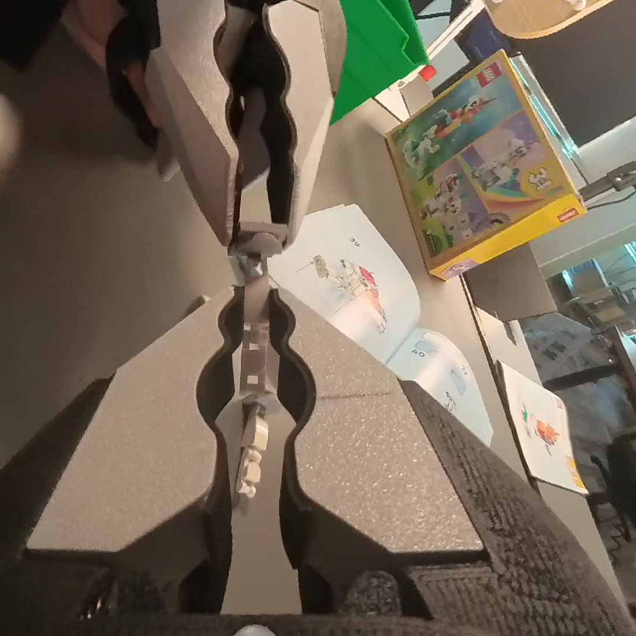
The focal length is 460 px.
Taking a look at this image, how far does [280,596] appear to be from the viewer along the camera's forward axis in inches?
7.86

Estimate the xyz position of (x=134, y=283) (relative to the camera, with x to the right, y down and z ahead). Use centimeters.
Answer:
(-8.8, -1.6, 20.8)

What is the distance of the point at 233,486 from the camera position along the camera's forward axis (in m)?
0.205

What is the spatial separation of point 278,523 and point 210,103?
181 millimetres

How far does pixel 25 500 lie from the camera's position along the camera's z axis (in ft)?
0.213

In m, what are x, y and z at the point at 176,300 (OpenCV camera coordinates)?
(-0.072, -0.008, 0.223)

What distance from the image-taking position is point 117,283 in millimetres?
200

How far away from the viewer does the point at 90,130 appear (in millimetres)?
224

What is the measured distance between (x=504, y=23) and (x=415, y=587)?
2.040ft

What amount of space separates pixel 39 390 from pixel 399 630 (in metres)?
0.151

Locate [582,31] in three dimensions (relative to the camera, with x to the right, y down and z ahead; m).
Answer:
(0.887, -0.987, 1.783)

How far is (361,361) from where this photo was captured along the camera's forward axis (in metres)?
0.103

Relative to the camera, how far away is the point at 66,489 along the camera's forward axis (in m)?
0.068

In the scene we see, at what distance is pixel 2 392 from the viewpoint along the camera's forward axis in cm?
14.5

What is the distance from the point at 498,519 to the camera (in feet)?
0.234
